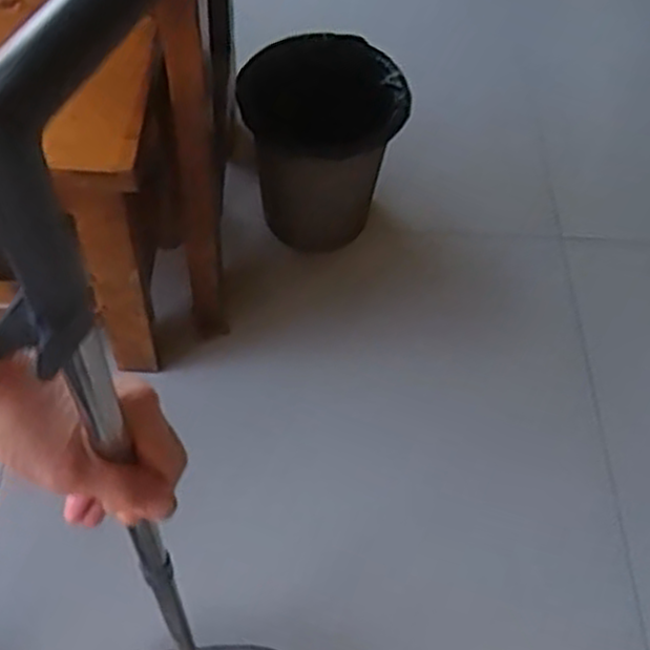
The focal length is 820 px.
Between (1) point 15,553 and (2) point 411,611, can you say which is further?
(1) point 15,553

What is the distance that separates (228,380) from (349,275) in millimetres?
290

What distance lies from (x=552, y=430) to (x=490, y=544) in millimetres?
154

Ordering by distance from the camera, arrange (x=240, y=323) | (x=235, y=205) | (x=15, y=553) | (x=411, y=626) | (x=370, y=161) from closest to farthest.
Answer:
(x=411, y=626) < (x=370, y=161) < (x=240, y=323) < (x=235, y=205) < (x=15, y=553)

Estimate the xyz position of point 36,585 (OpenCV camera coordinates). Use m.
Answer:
(-0.568, 0.512, 1.606)

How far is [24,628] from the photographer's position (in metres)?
1.594

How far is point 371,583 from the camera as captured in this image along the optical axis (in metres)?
0.974

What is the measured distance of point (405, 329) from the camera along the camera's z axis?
1.172 m

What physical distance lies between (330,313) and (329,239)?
11.5 cm

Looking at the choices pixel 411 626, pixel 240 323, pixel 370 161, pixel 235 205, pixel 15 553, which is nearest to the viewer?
pixel 411 626

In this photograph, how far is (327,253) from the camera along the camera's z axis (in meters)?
1.295

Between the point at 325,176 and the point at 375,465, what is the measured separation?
1.326 feet

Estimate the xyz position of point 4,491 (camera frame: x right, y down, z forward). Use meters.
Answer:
(-0.626, 0.326, 1.597)

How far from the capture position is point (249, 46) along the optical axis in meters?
1.750

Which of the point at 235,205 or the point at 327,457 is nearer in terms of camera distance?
the point at 327,457

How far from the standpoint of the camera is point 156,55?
0.831m

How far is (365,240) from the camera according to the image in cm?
132.6

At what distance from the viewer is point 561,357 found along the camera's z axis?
39.98 inches

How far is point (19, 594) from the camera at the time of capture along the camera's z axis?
1600mm

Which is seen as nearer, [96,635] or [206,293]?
[206,293]

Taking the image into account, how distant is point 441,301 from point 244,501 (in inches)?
16.55

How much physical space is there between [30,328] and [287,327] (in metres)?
0.918

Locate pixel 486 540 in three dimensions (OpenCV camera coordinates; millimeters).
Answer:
(191, 254, 960)
